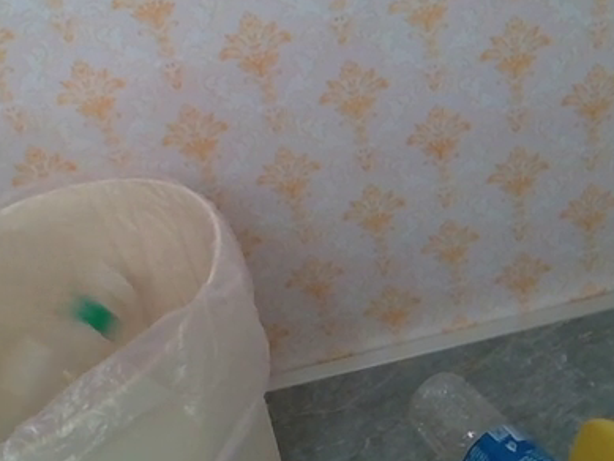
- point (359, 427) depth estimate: 601 millimetres
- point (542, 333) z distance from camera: 651 millimetres
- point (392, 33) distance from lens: 517 millimetres
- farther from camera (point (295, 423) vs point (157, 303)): point (295, 423)
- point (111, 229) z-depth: 485 millimetres
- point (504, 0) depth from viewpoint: 515 millimetres
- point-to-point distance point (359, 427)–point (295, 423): 63 millimetres
